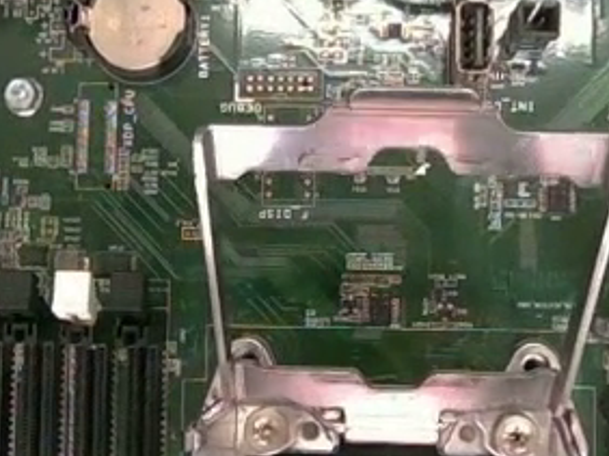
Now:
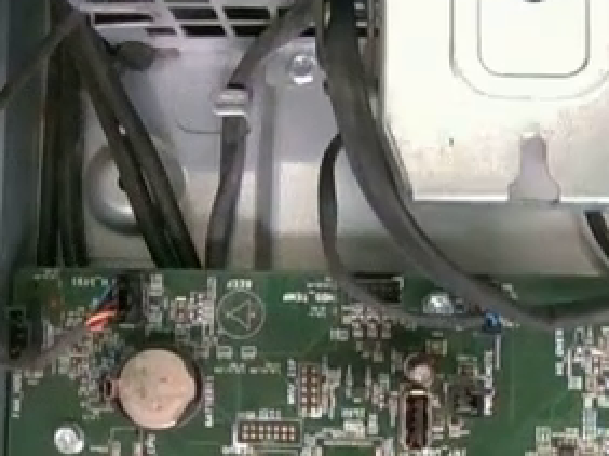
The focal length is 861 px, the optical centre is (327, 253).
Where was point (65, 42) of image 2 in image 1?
out of view
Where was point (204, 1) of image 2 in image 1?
out of view
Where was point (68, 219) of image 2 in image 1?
out of view
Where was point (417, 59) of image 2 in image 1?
out of view
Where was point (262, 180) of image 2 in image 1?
out of view
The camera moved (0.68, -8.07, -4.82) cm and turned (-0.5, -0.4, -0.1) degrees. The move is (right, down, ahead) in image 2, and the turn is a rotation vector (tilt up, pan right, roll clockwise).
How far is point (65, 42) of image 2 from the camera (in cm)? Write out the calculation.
Match in image 1: out of view, so can't triangulate
Estimated depth: about 22.8 cm
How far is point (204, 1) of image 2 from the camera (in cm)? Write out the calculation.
Match in image 1: out of view, so can't triangulate
Estimated depth: about 20.3 cm
